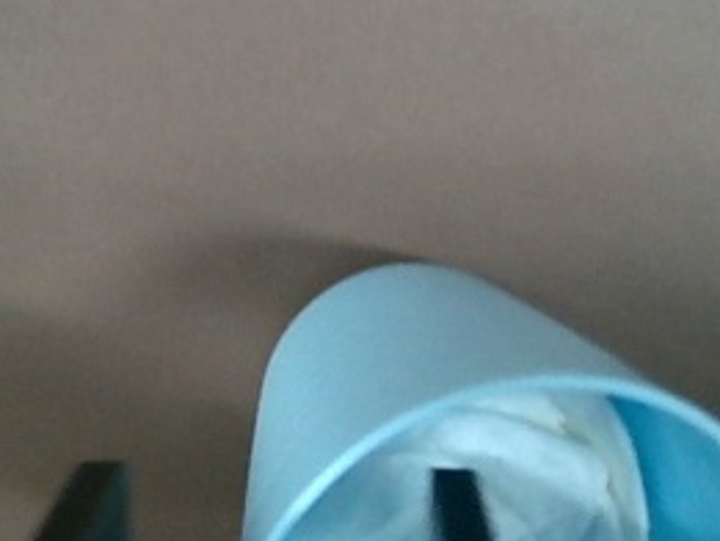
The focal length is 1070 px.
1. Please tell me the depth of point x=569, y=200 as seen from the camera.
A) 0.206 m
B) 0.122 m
A
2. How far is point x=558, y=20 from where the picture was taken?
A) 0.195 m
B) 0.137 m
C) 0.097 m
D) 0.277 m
A
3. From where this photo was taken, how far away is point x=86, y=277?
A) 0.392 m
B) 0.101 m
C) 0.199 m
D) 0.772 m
C
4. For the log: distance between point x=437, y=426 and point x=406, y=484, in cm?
1.2 cm
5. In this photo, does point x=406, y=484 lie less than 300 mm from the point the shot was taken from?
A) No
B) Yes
B
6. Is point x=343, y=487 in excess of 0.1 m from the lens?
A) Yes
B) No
A
